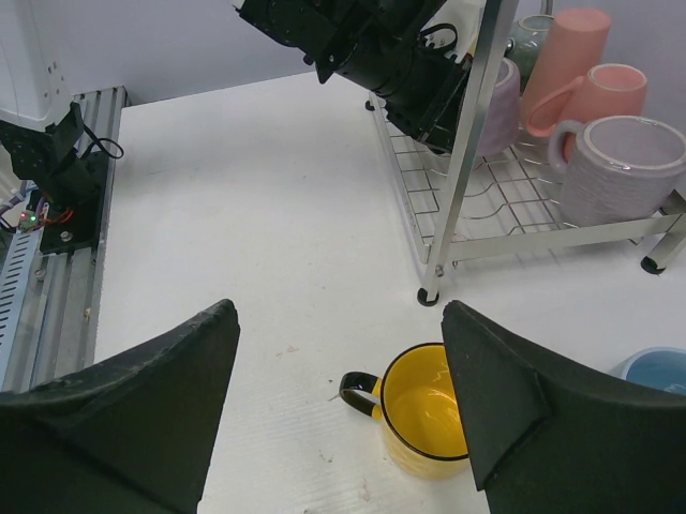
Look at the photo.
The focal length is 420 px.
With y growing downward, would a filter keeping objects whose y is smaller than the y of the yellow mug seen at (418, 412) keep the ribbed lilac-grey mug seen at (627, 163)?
yes
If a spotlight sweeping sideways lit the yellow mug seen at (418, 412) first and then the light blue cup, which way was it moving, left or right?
right
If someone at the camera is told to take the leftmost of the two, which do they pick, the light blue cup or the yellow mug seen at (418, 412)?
the yellow mug
